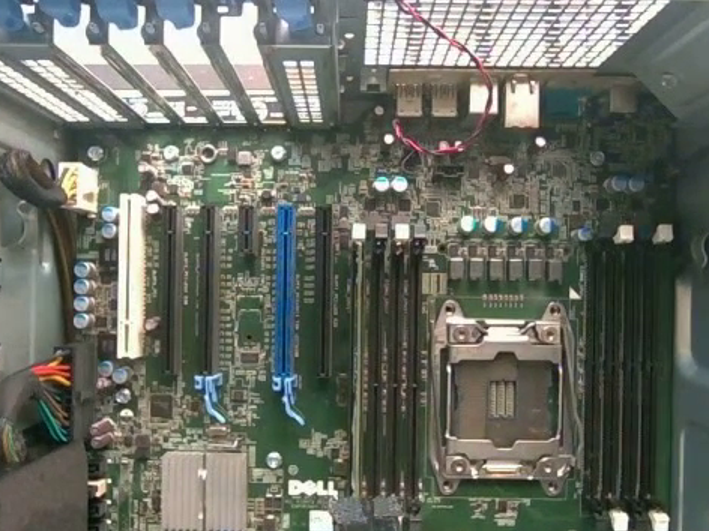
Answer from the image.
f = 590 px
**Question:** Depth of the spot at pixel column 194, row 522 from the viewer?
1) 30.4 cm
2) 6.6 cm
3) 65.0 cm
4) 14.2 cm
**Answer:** 1

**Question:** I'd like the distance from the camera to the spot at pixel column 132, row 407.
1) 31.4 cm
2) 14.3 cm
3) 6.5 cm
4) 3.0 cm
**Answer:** 1

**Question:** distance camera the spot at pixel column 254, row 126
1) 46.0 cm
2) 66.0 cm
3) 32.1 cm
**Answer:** 3

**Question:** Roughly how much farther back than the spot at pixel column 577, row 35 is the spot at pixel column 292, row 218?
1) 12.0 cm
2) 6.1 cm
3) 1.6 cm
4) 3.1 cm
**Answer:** 2

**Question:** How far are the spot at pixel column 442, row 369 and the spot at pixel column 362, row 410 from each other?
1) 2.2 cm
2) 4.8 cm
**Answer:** 2

